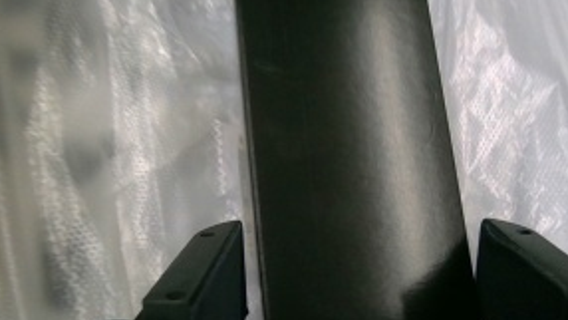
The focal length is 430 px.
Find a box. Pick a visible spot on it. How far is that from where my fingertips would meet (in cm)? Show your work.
Where the fingertips would meet: pixel (359, 245), depth ≈ 11.2 cm
Box: pixel (356, 229), depth ≈ 8.1 cm
Forward = object depth − fingertip depth = 8.1 − 11.2 = -3.1 cm
Right of the fingertips ≈ -0.3 cm
Down from the fingertips ≈ -0.5 cm
Total distance = √(forward² + right² + down²) = √((-3.1)² + (-0.3)² + (-0.5)²) = 3.2 cm
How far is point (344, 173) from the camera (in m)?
0.084
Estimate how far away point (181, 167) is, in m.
0.138
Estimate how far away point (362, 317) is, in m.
0.077
